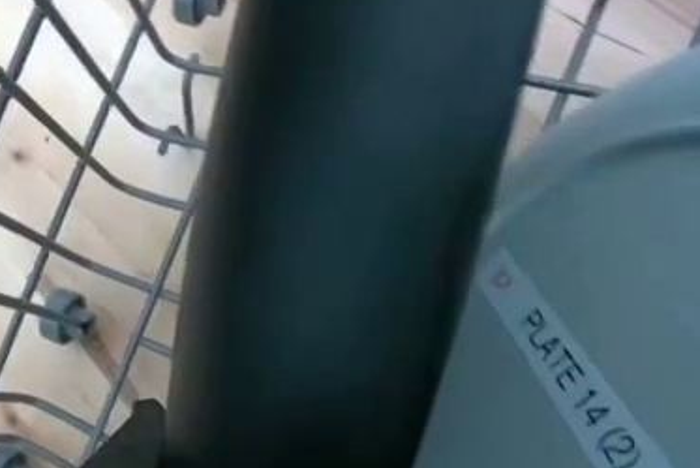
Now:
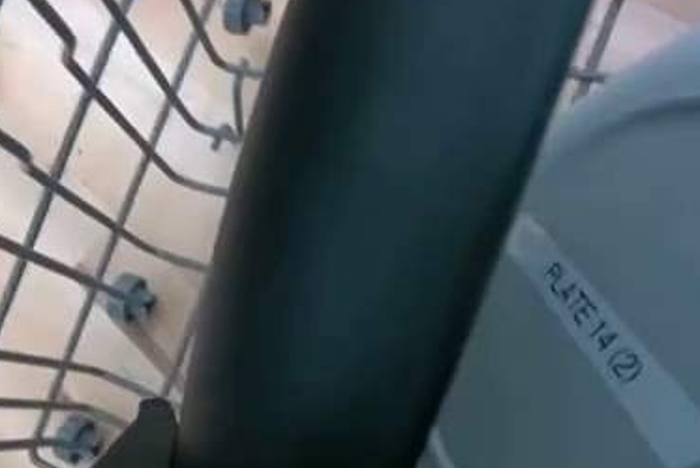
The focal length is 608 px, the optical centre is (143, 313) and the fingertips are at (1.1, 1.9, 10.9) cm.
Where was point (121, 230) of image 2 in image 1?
[51, 244]
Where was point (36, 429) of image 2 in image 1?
out of view
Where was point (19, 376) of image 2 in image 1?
out of view
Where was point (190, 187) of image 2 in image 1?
[134, 195]
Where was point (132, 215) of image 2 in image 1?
[65, 227]
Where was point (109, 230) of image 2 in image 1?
[36, 244]
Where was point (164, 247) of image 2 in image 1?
[103, 261]
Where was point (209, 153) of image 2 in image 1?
[156, 157]
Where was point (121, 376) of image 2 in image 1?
[53, 404]
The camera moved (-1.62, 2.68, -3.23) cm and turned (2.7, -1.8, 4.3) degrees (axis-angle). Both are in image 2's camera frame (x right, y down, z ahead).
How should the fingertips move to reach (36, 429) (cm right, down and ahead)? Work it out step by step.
Match in image 1: out of view, so can't triangulate
Depth by eye ~ 34.3 cm
Right of the camera = (x - centre x) * depth / focal length = (36 - 143) * 34.3 / 608 = -6.0 cm
Down from the camera = (y - centre y) * depth / focal length = (429 - 313) * 34.3 / 608 = 6.5 cm
Offset = (right, down, depth) - fingertips = (-6.0, 6.5, 34.3) - (1.1, 1.9, 10.9) = (-7.1, 4.6, 23.4) cm
Between the fingers? no
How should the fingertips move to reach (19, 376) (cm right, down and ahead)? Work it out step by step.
Match in image 1: out of view, so can't triangulate
Depth by eye ~ 35.7 cm
Right of the camera = (x - centre x) * depth / focal length = (19 - 143) * 35.7 / 608 = -7.3 cm
Down from the camera = (y - centre y) * depth / focal length = (376 - 313) * 35.7 / 608 = 3.7 cm
Offset = (right, down, depth) - fingertips = (-7.3, 3.7, 35.7) - (1.1, 1.9, 10.9) = (-8.4, 1.8, 24.8) cm
Between the fingers? no
